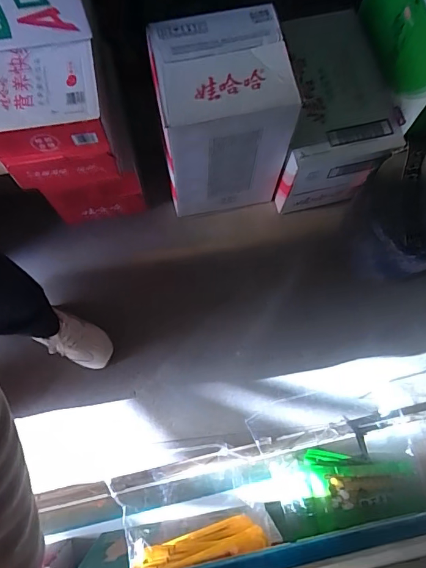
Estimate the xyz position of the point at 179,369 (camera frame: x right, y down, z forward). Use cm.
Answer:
(-8.5, 21.8, 106.6)

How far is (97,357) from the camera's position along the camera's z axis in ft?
3.352

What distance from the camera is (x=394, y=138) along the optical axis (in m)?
0.981

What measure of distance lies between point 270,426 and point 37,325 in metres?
0.600

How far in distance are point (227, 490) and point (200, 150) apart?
680 mm

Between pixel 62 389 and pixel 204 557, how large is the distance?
650mm

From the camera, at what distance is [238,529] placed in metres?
0.559

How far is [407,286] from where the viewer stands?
115.1cm

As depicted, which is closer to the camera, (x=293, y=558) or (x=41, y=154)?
(x=293, y=558)

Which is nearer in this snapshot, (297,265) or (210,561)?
(210,561)

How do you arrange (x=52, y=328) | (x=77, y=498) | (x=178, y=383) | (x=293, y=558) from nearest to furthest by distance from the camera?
(x=293, y=558) < (x=77, y=498) < (x=52, y=328) < (x=178, y=383)

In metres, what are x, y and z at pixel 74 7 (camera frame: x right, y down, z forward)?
(-0.245, -0.490, 0.764)

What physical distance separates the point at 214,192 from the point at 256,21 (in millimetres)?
366

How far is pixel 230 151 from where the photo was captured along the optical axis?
2.934 feet

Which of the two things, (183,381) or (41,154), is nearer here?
(41,154)

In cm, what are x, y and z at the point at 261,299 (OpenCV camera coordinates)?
(12.4, 4.1, 108.8)

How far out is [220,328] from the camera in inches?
42.65

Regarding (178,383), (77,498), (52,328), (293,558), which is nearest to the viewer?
(293,558)

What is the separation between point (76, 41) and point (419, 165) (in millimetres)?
777

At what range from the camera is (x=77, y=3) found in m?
0.766

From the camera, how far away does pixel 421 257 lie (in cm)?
94.8

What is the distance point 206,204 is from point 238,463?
62.9 centimetres

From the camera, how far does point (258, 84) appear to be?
79.7cm
